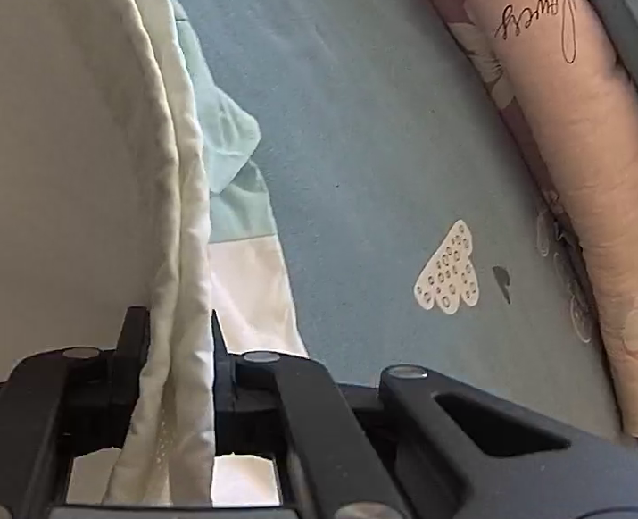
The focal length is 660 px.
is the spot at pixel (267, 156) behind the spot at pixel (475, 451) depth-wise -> Yep
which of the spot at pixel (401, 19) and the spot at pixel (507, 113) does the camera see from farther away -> Farther: the spot at pixel (507, 113)
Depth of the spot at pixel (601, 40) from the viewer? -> 76.4 cm, roughly.
